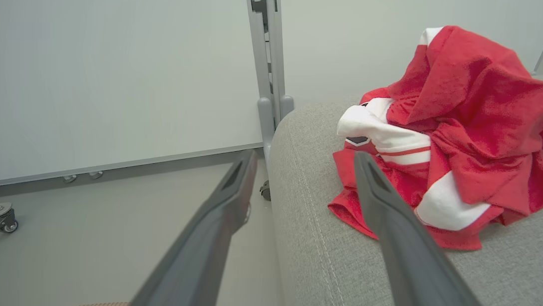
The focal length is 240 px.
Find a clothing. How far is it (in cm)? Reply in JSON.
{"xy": [500, 159], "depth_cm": 17.2}
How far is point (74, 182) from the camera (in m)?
0.797
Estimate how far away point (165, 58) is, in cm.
61.8
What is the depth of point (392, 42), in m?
0.703
